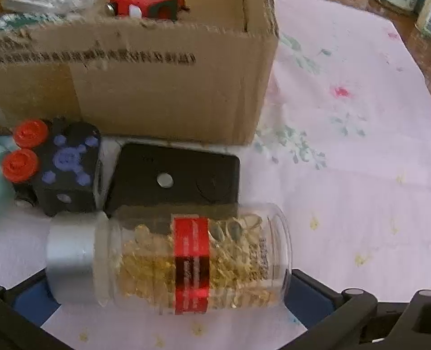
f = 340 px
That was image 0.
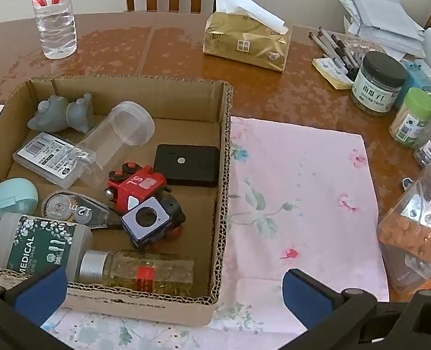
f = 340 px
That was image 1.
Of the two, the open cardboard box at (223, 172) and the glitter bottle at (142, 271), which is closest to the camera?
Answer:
The glitter bottle is closer.
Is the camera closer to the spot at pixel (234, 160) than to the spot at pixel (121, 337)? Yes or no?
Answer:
No
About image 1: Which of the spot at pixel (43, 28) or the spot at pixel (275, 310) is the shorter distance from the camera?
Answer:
The spot at pixel (275, 310) is closer.
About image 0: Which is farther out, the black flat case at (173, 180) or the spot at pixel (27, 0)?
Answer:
The spot at pixel (27, 0) lies farther out.
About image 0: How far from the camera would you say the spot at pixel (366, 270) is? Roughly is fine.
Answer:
Its depth is about 16 centimeters.
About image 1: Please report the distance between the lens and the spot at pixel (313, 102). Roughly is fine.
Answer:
Depth: 48 centimeters.
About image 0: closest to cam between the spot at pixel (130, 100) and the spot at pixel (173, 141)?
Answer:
I'd say the spot at pixel (130, 100).
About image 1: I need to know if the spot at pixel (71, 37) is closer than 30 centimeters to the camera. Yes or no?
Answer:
No
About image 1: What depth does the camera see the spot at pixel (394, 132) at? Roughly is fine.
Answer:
Approximately 45 centimeters.
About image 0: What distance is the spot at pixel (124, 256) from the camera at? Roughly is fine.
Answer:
About 11 centimeters.
